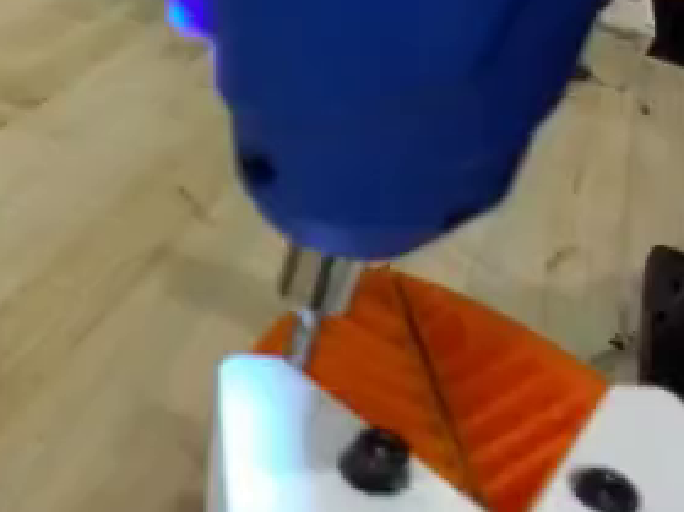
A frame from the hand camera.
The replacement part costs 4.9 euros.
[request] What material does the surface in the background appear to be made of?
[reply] It appears to be made of light-coloured wood.
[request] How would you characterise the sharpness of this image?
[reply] The image is rather blurry and lacks fine detail.
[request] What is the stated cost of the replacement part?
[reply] 4.9 euros
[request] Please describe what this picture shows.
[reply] A blue tool-like object with a metallic tip is seen close up above an orange ribbed piece and white parts with dark fasteners, over a light wooden surface.
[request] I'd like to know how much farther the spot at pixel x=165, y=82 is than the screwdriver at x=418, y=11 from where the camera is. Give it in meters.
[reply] 0.511 m
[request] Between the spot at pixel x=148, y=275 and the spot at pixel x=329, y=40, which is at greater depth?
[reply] the spot at pixel x=148, y=275
